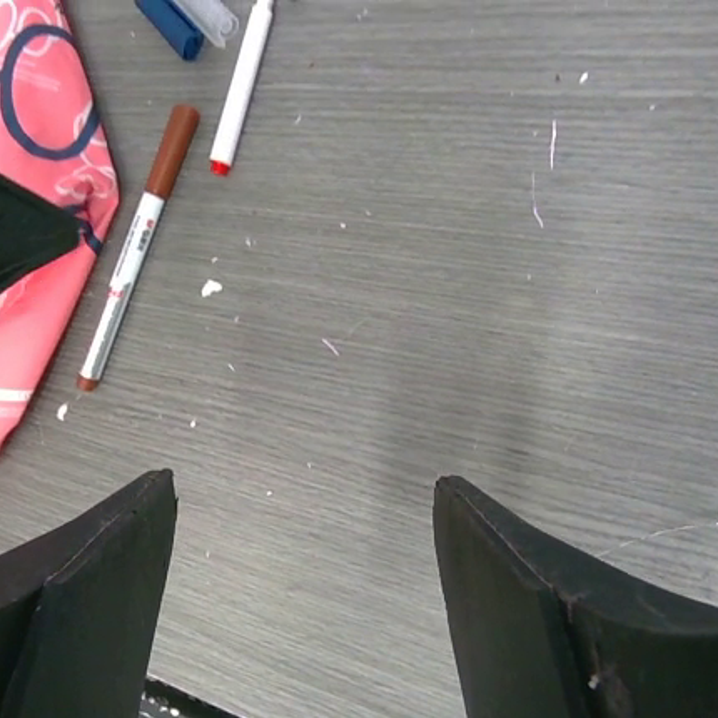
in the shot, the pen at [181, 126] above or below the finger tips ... Above.
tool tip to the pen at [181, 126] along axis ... 202 millimeters.
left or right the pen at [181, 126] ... Left.
